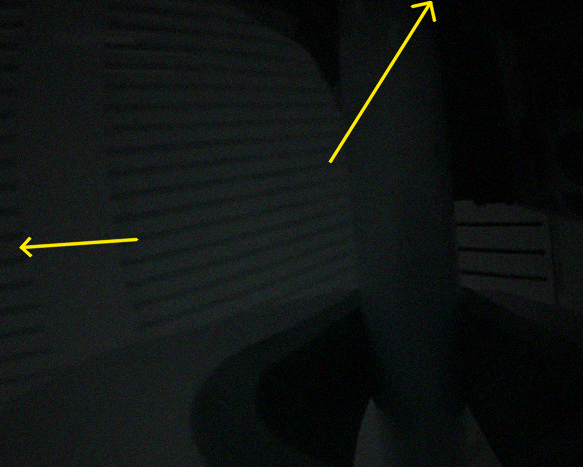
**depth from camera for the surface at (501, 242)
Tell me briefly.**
Maybe 169.0 cm.

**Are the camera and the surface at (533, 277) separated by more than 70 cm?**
yep

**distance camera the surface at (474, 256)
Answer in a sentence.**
The camera is 203.7 cm from the surface at (474, 256).

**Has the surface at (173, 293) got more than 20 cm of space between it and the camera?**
yep

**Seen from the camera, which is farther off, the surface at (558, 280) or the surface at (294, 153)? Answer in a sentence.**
It's the surface at (558, 280).

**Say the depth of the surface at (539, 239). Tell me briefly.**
Approximately 117.1 cm.

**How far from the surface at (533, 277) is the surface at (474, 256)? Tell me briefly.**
Roughly 72.5 cm in a straight line.

